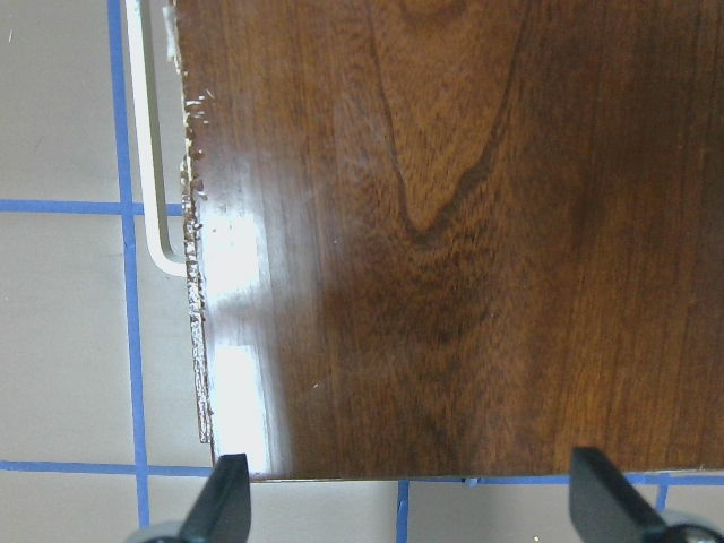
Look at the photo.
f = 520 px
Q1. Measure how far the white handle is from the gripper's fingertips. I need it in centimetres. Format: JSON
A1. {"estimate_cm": 18.5}

